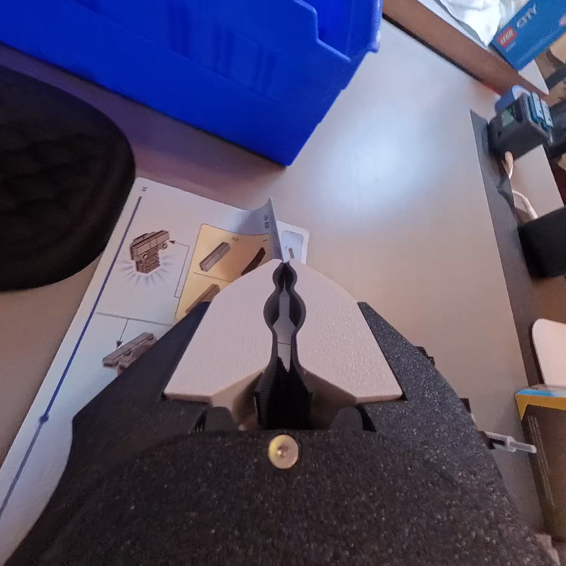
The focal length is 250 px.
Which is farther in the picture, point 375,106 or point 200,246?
point 375,106

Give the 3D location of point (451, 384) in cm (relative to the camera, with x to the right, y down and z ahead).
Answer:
(13.9, 8.3, 20.6)

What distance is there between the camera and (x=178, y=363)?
0.073 m

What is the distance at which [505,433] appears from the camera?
0.209 m

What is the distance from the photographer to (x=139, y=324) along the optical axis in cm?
14.3

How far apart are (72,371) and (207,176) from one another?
5.71 inches

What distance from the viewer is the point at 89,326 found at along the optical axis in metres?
0.135

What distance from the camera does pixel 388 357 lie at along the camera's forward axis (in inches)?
2.96

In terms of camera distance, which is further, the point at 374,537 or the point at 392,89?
the point at 392,89

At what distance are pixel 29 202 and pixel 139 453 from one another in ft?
0.464

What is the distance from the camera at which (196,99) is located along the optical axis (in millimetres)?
170

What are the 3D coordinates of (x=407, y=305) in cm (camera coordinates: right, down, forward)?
(10.8, 1.9, 21.6)

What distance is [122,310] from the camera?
0.142m

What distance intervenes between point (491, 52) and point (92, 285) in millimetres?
648

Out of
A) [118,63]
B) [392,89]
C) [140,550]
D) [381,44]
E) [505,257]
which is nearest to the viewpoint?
[140,550]

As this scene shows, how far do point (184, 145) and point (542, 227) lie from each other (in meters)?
0.410

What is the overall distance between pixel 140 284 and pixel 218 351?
9.8 cm

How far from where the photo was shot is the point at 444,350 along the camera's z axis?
8.45 inches

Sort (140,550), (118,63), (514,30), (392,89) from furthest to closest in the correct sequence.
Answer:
(514,30), (392,89), (118,63), (140,550)

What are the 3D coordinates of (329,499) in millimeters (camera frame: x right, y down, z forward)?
(8, 38, 45)

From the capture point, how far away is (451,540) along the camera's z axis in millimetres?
40

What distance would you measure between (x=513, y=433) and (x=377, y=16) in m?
0.319

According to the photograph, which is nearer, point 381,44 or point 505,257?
point 505,257
